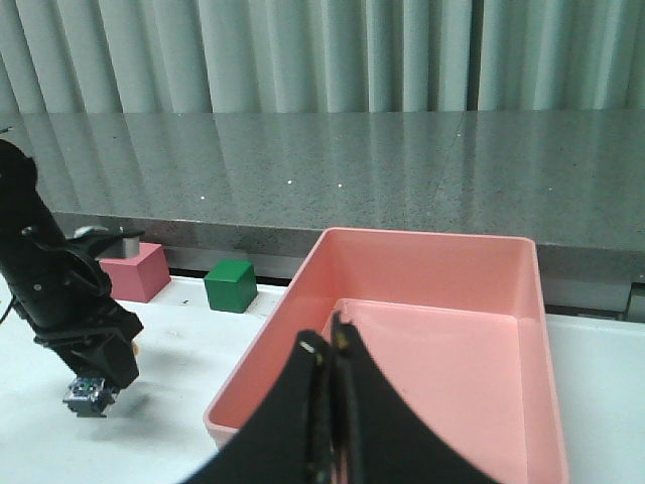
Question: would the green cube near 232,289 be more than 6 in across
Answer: no

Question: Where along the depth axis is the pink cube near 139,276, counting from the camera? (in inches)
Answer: roughly 26.3 in

